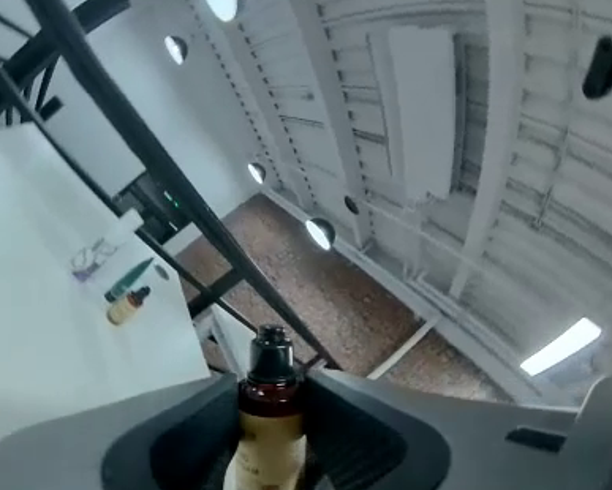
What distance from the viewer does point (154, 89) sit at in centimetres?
387.2

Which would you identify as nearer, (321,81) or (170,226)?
(321,81)

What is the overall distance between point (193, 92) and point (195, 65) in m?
0.605

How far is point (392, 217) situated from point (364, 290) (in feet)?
5.740

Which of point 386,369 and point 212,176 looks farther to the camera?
point 212,176

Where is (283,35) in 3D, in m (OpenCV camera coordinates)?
(-0.203, -2.799, 2.598)

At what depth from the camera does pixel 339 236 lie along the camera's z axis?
5.065 metres

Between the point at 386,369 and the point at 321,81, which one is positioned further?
the point at 386,369

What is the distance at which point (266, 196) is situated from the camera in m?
6.690

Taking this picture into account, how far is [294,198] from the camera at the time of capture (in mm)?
6219

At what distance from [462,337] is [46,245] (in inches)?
169.84

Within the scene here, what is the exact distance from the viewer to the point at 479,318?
3.175 meters

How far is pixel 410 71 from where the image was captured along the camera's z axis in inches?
60.20

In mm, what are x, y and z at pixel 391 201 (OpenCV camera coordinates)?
(1269, -641, 3490)

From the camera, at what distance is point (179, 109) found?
4.414 meters

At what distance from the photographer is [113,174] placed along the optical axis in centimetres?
403.8

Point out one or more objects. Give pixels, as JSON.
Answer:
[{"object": "amber bottle", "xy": [268, 441]}]

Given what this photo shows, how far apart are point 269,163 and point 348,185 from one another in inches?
139.38
